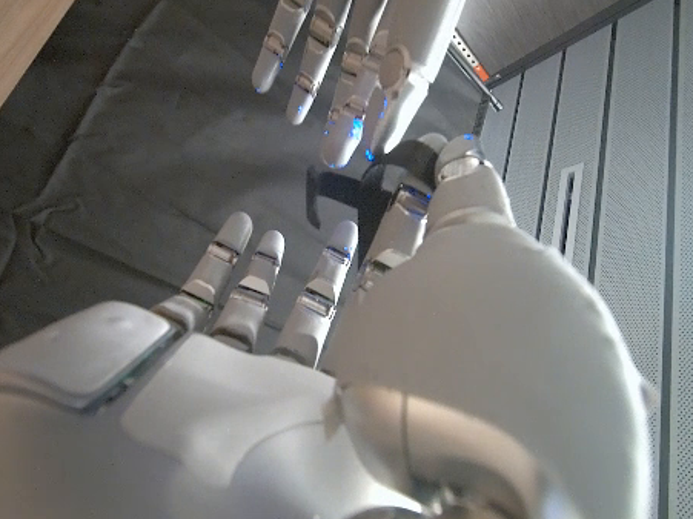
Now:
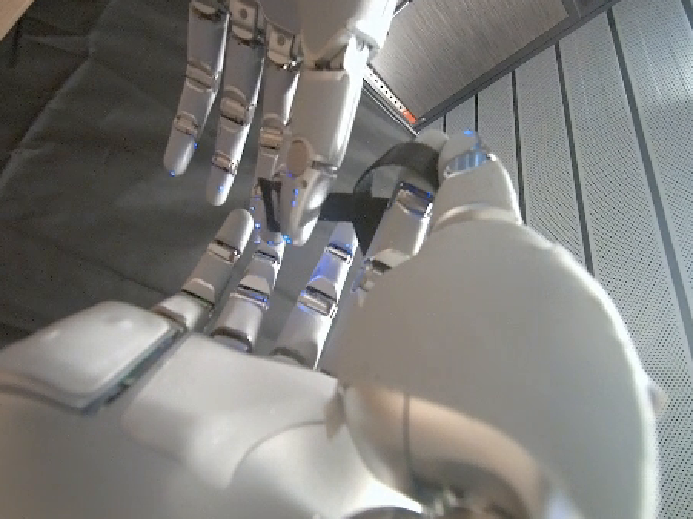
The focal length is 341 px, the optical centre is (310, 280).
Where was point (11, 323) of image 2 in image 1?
[93, 247]
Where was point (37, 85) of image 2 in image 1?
[119, 23]
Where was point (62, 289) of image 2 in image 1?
[135, 222]
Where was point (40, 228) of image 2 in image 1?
[119, 163]
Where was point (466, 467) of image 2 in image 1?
on the gripper
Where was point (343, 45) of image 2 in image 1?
out of view
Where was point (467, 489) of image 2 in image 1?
on the gripper
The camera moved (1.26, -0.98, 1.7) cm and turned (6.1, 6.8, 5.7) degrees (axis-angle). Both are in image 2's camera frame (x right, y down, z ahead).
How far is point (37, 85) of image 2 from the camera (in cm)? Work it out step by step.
Match in image 1: (119, 23)
Lens distortion: small, but non-square pixels can throw off triangulation
Depth by eye: about 48.9 cm
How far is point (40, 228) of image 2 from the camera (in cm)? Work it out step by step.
Match in image 1: (119, 163)
Lens distortion: small, but non-square pixels can throw off triangulation
Depth by eye: about 46.7 cm
